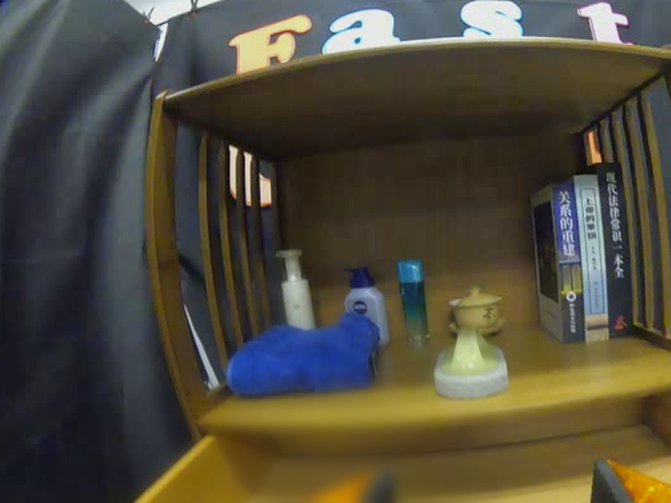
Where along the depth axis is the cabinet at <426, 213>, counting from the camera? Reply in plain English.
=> 68.0 cm.
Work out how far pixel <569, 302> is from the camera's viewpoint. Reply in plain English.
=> Close to 47.2 cm.
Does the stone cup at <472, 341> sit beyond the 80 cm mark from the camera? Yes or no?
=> No
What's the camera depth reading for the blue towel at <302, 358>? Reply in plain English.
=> Maybe 43.4 cm.
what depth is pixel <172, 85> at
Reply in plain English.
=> It's 119.7 cm away.
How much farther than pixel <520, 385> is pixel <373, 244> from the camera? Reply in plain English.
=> by 34.6 cm
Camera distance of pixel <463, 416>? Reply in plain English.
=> About 32.0 cm from the camera.
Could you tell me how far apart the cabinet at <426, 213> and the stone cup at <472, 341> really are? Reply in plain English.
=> It's about 34.4 cm.
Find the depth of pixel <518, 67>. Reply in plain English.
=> It's 37.8 cm away.
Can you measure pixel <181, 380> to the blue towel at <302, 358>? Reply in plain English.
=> 13.4 cm
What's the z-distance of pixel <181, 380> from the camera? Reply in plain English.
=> That's 39.1 cm.
